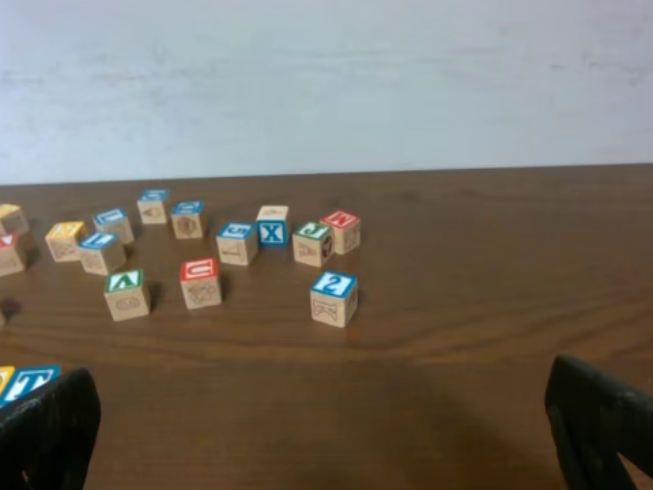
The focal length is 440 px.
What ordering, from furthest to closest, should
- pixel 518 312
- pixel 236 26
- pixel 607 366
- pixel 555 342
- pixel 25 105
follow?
1. pixel 25 105
2. pixel 236 26
3. pixel 518 312
4. pixel 555 342
5. pixel 607 366

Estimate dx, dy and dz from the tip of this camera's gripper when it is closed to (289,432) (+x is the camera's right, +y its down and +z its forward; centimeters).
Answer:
(-2.0, 8.2, 18.0)

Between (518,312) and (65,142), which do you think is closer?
(518,312)

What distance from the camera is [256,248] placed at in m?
0.446

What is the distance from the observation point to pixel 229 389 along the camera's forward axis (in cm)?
30.4

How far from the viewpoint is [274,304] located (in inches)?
15.03

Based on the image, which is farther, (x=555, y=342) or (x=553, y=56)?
(x=553, y=56)

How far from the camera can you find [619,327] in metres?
0.347

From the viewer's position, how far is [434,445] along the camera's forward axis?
266 millimetres

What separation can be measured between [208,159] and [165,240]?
175mm

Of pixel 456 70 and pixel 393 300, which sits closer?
pixel 393 300

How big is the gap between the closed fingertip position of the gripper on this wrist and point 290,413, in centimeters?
20.8

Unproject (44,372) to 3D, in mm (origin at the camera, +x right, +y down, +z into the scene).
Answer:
(-185, 83, 281)

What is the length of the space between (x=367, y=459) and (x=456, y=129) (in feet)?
1.505

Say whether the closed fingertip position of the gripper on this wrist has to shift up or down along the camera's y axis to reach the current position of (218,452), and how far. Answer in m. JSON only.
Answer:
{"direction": "down", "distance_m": 0.091}

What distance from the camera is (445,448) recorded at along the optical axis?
26.5cm

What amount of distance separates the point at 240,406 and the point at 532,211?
0.392 metres

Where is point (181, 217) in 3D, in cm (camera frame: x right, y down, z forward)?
(-15.4, -3.0, 46.3)

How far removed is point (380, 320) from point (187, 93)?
397 millimetres

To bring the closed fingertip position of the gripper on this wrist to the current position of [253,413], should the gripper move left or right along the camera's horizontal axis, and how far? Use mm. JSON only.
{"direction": "left", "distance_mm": 45}

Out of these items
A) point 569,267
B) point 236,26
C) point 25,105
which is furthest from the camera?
point 25,105

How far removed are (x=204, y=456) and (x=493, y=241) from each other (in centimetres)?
33.9

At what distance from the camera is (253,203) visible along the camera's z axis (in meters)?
0.547

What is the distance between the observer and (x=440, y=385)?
304mm

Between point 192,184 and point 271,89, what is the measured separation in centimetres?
16.8

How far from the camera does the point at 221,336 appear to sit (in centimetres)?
34.9

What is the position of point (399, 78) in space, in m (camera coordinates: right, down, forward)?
(0.091, -0.210, 0.556)
